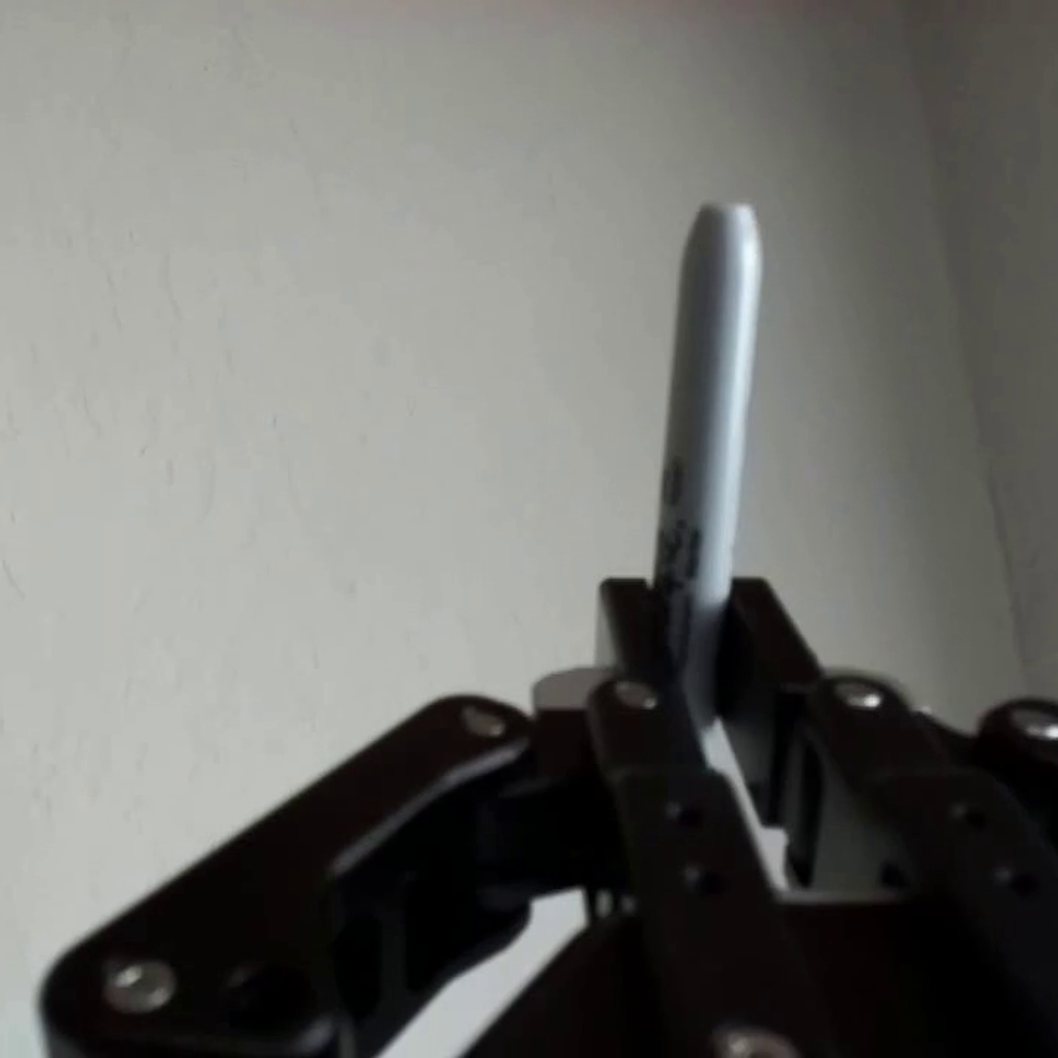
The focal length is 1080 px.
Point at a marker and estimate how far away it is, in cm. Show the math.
Location: (713, 381)
Edges: (665, 460), (742, 468)
Span in the image = √((742 - 665)² + (468 - 460)²) = 77 px
True span ≈ 1.1 cm
Distance from the camera = focal length · true span / span in the image = 1080 · 1.1 / 77 = 15.4 cm
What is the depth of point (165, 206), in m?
0.406
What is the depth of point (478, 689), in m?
0.468
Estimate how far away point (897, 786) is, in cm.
10.2
